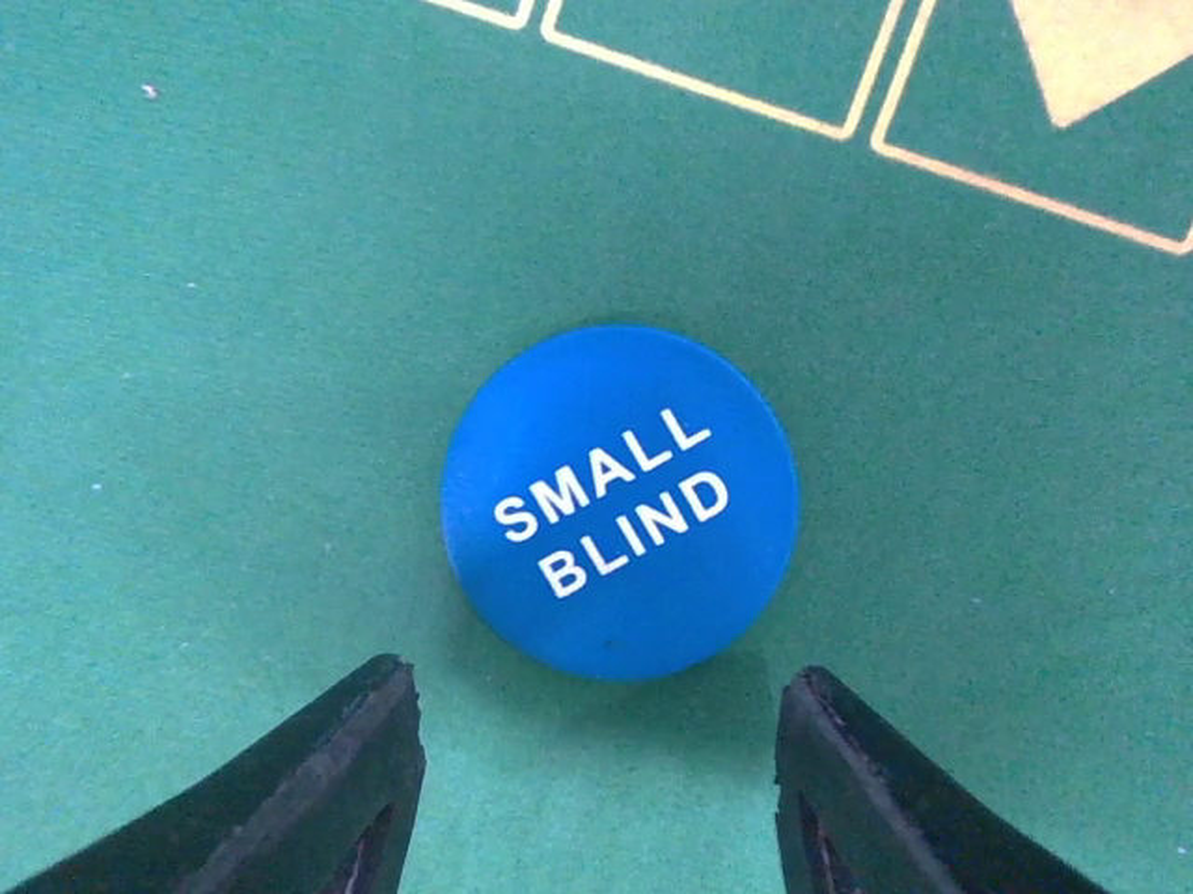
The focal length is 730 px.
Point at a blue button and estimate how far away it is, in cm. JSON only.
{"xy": [623, 492], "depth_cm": 9.7}
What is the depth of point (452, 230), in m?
0.099
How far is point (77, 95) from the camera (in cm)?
10.1
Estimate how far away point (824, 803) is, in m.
0.075
